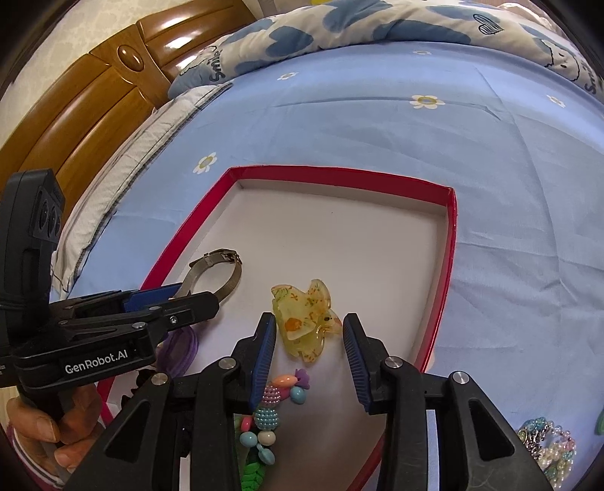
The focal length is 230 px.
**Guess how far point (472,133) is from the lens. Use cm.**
17.3 cm from the camera.

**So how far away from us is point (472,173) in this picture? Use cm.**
It's 15.3 cm away.

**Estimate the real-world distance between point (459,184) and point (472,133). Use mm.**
Looks like 90 mm.

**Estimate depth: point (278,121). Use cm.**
Roughly 29.4 cm from the viewpoint.

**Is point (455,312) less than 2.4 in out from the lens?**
no

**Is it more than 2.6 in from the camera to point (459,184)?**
yes

